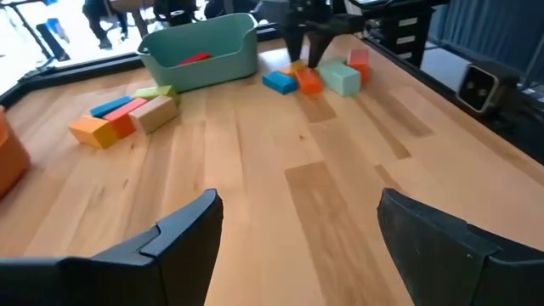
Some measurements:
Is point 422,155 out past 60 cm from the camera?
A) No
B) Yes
A

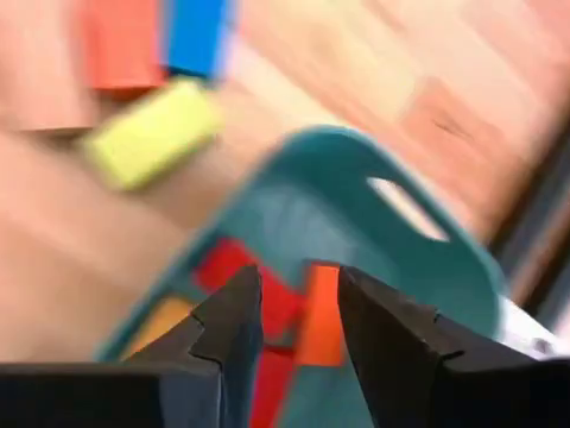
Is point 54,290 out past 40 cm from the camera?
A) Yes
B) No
B

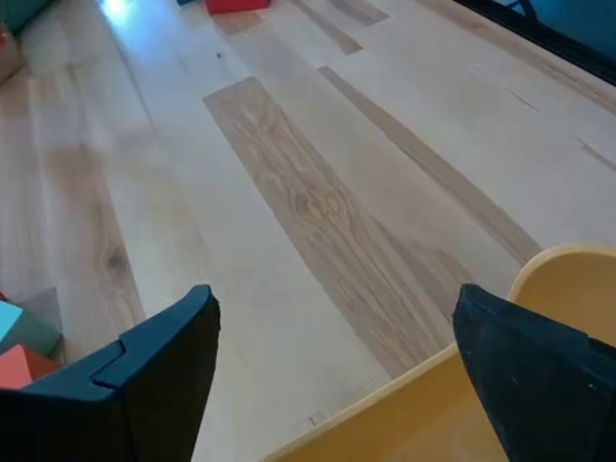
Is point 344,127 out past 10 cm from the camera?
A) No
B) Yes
B

